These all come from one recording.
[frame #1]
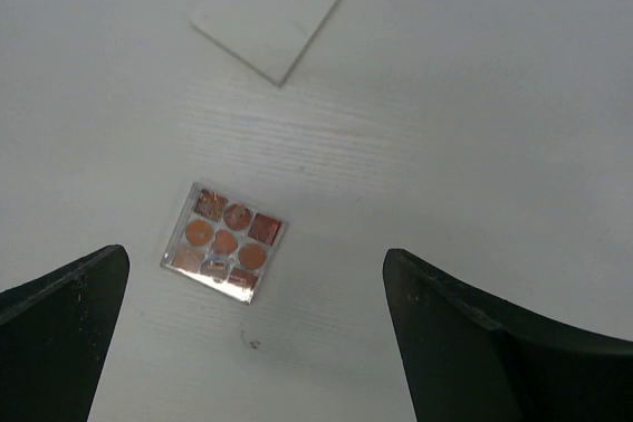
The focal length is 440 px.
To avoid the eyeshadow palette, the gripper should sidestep right.
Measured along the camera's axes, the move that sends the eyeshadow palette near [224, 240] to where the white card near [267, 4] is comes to 3cm to the right, 16cm up and 1cm back.
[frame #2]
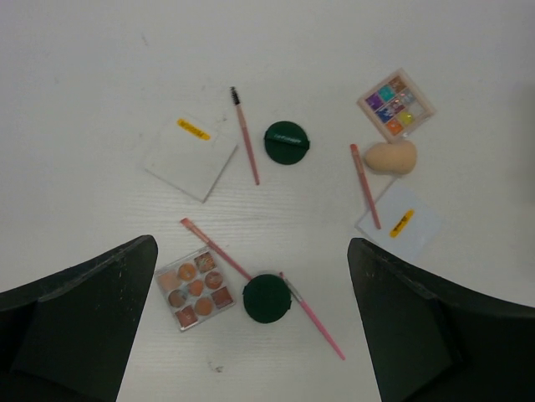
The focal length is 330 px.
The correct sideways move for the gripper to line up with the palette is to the right.
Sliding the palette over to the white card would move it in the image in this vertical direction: down.
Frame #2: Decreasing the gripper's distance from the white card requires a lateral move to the right.
